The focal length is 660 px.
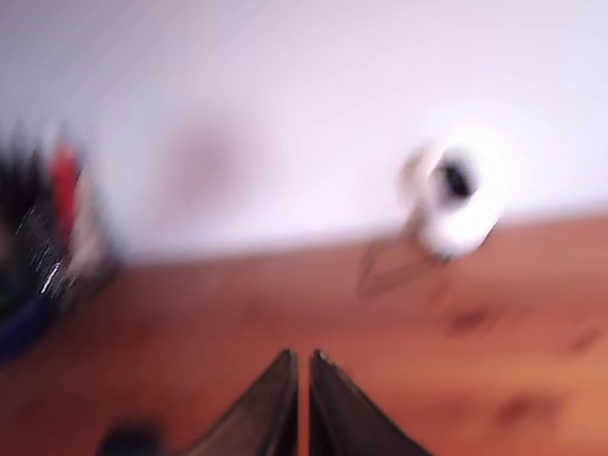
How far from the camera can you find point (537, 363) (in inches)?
22.72

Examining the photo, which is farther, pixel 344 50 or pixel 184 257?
pixel 184 257

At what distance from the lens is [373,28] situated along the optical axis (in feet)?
2.604

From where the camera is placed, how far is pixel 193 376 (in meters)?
0.728

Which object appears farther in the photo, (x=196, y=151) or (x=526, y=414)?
(x=196, y=151)

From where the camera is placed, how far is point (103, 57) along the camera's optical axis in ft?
3.032

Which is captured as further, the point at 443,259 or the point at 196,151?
the point at 196,151

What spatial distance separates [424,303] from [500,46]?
30.5cm

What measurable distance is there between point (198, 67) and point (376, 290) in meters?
0.383

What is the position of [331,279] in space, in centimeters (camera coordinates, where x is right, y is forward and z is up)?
(3.4, 84.2, -6.6)

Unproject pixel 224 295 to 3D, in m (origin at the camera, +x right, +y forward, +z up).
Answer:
(-0.107, 0.891, -0.092)

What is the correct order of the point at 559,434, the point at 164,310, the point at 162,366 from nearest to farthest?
the point at 559,434 → the point at 162,366 → the point at 164,310

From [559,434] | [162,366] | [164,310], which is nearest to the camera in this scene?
[559,434]

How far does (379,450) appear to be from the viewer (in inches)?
3.57

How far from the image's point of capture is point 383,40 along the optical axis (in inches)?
31.39

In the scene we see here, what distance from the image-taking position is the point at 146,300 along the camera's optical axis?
957 mm

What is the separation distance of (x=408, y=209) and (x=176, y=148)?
34.7cm

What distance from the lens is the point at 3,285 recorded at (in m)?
0.977

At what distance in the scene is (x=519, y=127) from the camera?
0.800 meters

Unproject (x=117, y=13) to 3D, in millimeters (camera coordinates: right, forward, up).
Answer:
(-248, 883, 286)

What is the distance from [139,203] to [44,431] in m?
0.420

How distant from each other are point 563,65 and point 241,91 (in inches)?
15.61

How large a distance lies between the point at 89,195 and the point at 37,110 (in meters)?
0.152
